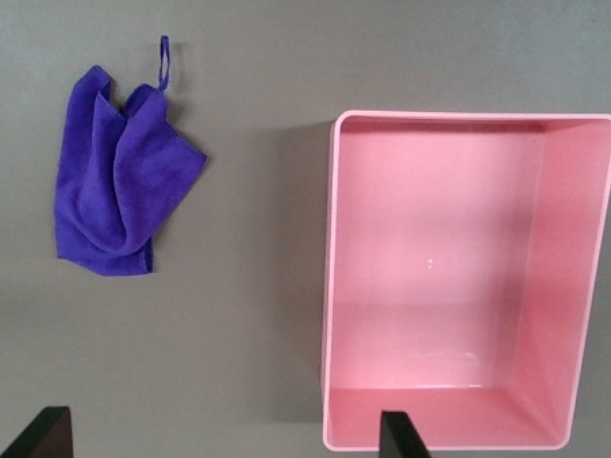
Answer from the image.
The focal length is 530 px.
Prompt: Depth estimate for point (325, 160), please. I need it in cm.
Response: approx. 54.2 cm

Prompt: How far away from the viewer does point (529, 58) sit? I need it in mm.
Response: approx. 538 mm

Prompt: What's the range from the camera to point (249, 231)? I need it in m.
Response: approx. 0.553 m

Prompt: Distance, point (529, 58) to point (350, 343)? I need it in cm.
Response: approx. 34.8 cm

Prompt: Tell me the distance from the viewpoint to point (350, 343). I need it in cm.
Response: approx. 58.8 cm

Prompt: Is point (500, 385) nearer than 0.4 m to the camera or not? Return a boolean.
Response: false

